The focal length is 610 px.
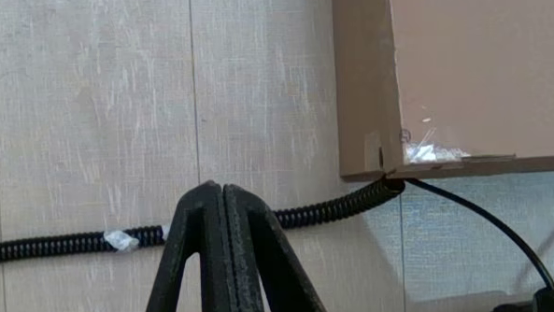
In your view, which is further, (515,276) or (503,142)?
(515,276)

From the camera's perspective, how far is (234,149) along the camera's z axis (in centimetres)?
63.8

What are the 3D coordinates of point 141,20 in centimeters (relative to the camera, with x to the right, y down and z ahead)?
(-14.2, -14.0, 63.2)

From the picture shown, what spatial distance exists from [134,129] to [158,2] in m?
0.133

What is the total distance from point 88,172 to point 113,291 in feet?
0.414

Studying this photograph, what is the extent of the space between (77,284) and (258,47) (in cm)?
30.9

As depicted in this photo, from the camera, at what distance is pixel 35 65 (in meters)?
0.606

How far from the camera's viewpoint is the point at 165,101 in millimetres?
629

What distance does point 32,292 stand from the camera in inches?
22.90

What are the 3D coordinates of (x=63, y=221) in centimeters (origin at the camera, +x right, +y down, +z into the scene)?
(-21.9, 6.6, 59.6)

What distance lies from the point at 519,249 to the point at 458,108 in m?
0.247

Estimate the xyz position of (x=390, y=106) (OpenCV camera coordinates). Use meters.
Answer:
(0.086, -0.038, 0.519)

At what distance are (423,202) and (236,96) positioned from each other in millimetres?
224

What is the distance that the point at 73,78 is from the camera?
612mm

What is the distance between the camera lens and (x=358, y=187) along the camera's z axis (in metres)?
0.658

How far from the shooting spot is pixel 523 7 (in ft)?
1.786

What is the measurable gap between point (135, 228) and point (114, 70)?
0.539 ft

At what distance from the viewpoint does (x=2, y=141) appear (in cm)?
59.1

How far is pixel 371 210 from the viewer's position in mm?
657

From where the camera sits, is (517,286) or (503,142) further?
(517,286)
